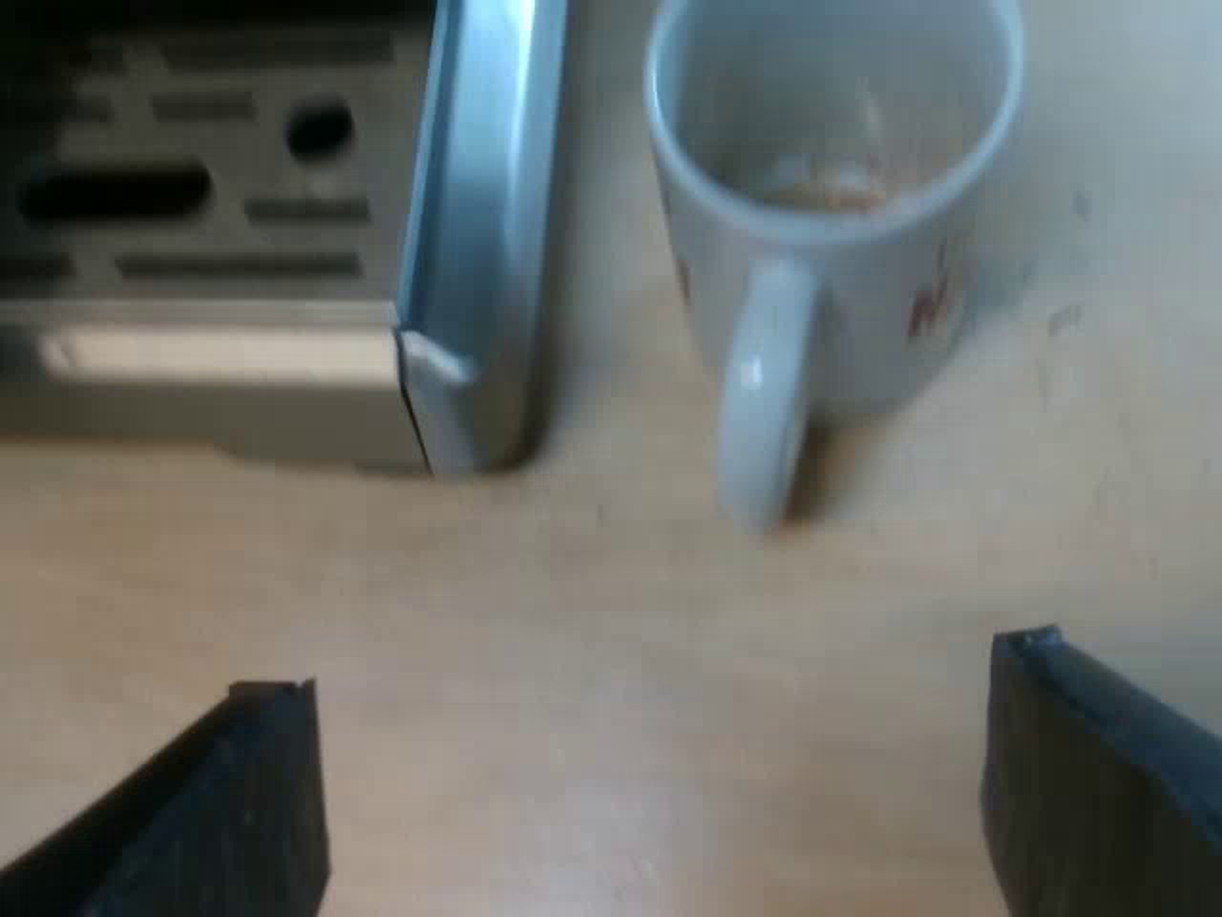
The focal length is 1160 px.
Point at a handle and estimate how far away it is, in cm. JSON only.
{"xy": [766, 390], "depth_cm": 25.3}
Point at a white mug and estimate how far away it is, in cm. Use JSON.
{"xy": [829, 132], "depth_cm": 33.1}
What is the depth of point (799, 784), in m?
0.303
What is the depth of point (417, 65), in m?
0.321
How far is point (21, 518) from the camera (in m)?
0.356
